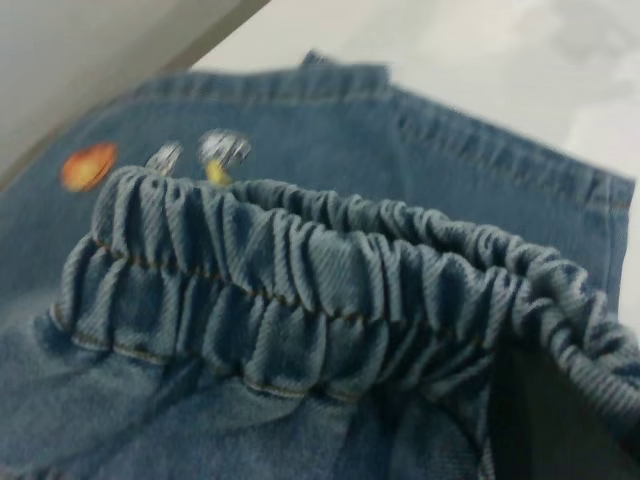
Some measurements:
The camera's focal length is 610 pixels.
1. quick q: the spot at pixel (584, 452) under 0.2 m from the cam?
Yes.
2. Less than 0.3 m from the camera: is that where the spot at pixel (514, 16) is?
No.
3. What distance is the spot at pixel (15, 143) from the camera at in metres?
0.371 m.
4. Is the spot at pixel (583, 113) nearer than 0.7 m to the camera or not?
Yes.
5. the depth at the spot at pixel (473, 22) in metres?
0.361 m.
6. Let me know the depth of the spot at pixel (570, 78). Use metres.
0.352 m.
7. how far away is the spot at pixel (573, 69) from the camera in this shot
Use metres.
0.354 m.
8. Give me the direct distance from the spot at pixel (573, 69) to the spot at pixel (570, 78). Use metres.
0.007 m.
